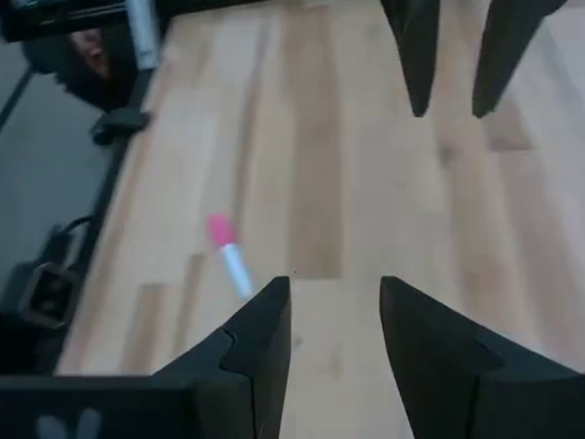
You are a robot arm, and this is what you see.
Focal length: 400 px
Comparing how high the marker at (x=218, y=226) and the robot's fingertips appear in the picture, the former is higher.
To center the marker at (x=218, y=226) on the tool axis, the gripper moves 0.083 m to the left and 0.074 m down.
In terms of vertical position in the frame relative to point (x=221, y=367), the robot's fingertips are further up.
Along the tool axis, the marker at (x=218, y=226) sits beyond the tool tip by 0.239 m.
